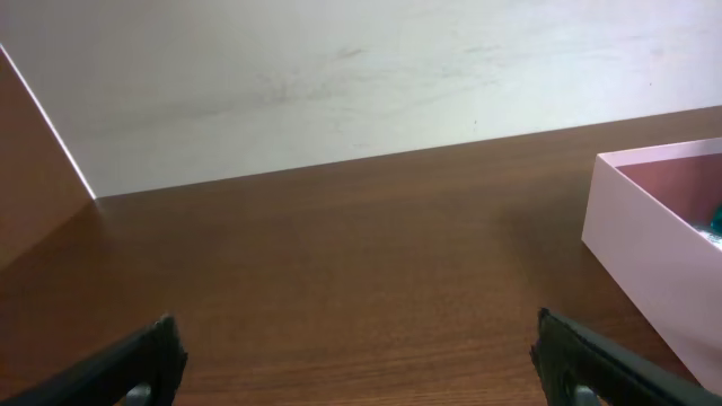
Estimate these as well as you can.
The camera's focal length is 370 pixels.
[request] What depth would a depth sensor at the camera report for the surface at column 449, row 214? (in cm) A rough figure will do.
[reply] The depth is 44 cm.
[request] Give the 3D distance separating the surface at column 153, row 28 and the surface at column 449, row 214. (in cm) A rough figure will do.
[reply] I'd say 50 cm.
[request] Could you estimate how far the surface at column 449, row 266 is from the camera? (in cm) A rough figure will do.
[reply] 36 cm or so.
